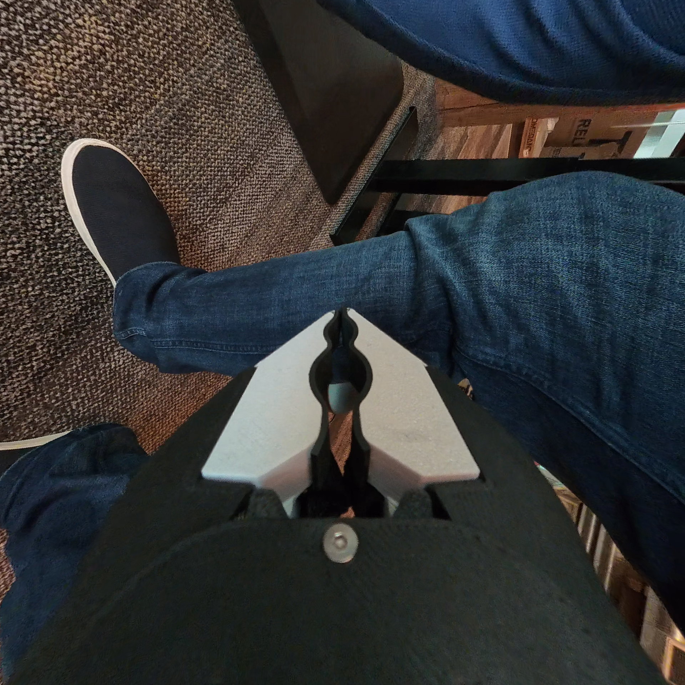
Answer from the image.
In this image, the depth of the surface at (246, 92) is roughly 19.8 inches.
In this image, the depth of the surface at (411, 115) is roughly 36.9 inches.
In this image, the depth of the surface at (249, 38) is roughly 18.8 inches.
In this image, the depth of the surface at (377, 426) is roughly 2.9 inches.
